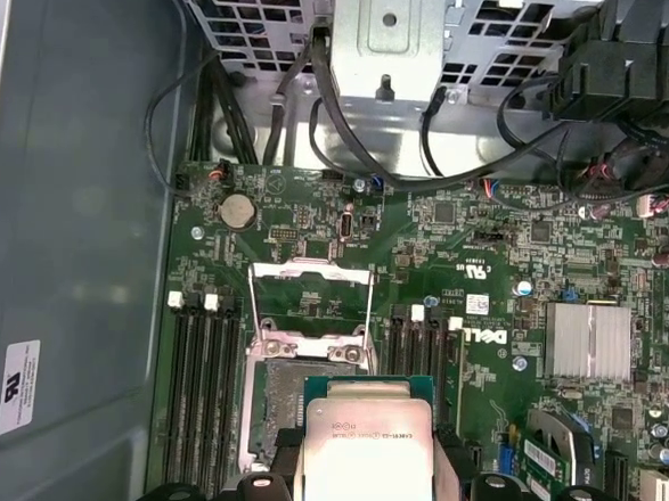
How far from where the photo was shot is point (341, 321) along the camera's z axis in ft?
0.868

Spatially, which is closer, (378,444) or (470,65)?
(378,444)

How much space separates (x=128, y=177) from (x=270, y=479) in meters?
0.171

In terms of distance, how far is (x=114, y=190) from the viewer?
0.686ft

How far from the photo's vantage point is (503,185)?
0.272m

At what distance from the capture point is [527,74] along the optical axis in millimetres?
267

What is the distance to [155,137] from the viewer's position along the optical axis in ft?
0.815

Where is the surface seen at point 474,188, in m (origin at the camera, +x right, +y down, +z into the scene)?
(0.085, -0.037, 0.272)

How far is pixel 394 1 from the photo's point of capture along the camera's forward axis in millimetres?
198

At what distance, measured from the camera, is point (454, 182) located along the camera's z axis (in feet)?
0.872

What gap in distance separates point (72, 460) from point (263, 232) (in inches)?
5.77

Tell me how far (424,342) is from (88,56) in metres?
0.210

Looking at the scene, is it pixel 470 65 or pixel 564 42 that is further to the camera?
pixel 470 65

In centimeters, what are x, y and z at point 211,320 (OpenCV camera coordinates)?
(-7.1, 4.1, 26.3)

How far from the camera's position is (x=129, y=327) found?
9.22 inches

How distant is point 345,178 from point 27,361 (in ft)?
0.601

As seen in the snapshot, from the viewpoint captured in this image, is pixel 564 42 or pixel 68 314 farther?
pixel 564 42
